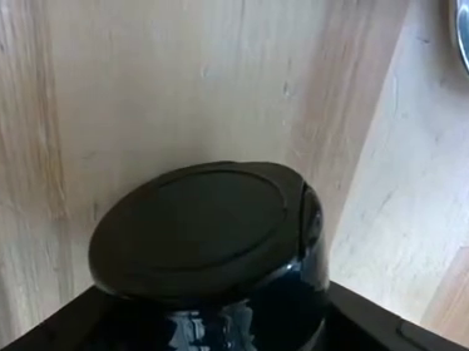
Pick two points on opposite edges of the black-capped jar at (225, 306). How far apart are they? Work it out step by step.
Actual size: about 3.7 cm
Edges: (121, 306), (326, 306)
Apparent size = 326 - 121 = 205 px
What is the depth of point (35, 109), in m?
0.087
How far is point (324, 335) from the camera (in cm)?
7.8
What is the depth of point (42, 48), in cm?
8.1
